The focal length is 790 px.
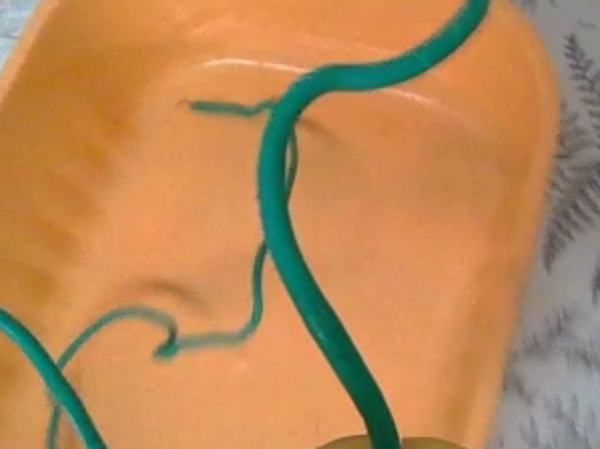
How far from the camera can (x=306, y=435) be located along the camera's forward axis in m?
0.252

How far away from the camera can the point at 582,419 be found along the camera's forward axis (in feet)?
0.790

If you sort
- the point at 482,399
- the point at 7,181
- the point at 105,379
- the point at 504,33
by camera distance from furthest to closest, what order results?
the point at 105,379 → the point at 7,181 → the point at 504,33 → the point at 482,399

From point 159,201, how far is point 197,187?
0.047ft

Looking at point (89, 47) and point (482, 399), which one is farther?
point (89, 47)

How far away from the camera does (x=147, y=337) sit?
0.272 metres

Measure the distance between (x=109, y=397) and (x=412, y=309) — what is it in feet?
0.340

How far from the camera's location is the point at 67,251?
0.279 m

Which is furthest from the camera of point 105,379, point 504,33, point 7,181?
point 105,379

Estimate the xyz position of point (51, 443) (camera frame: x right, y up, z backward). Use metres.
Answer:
(-0.080, -0.071, -0.266)

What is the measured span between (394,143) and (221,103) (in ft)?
0.220

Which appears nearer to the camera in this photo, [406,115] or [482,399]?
[482,399]

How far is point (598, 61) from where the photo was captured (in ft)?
0.911

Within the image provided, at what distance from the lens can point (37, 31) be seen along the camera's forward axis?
0.243m

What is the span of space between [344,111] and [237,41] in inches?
1.84

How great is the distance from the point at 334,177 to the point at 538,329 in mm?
88

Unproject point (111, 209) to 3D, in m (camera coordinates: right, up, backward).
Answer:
(-0.066, 0.006, -0.287)

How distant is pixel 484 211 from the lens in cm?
26.3

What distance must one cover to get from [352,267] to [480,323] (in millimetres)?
48

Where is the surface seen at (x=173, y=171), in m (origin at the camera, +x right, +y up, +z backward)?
(-0.045, 0.020, -0.290)

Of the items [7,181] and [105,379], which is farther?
[105,379]

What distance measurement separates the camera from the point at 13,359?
0.268 metres

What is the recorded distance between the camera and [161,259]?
0.280 meters
